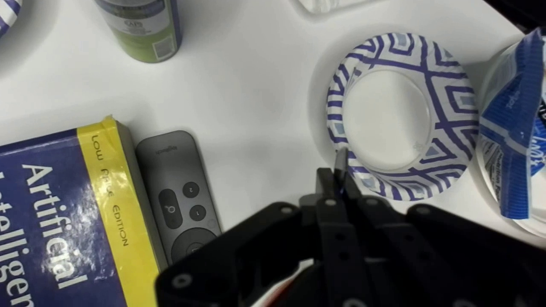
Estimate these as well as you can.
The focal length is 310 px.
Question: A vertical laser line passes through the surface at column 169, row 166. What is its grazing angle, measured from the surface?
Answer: around 88 degrees

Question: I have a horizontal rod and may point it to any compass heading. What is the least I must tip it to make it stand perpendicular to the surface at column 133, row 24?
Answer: around 0 degrees

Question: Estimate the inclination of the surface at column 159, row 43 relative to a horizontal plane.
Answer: around 89 degrees

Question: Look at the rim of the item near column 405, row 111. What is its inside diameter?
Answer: around 13 cm

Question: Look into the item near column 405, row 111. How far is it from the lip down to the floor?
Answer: around 3 cm

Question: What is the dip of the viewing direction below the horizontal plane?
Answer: around 77 degrees

